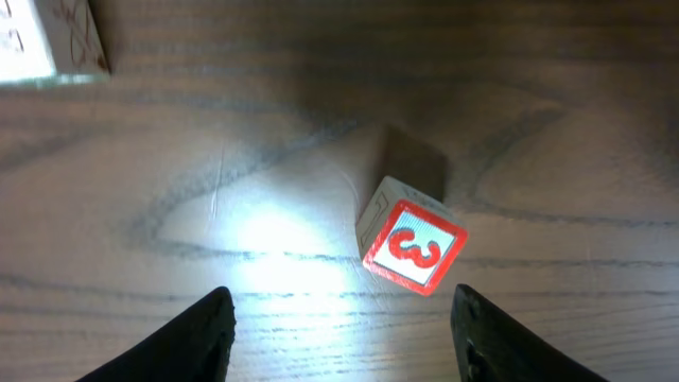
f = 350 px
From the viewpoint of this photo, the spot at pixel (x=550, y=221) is 15.4 centimetres away.
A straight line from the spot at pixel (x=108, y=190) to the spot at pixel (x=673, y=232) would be 25.2 centimetres long.
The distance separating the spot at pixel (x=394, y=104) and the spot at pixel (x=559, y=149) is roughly 7.3 centimetres.
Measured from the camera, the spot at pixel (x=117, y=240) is 15.1 centimetres away.
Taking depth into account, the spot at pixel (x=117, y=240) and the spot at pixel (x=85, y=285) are 3.0 centimetres apart.
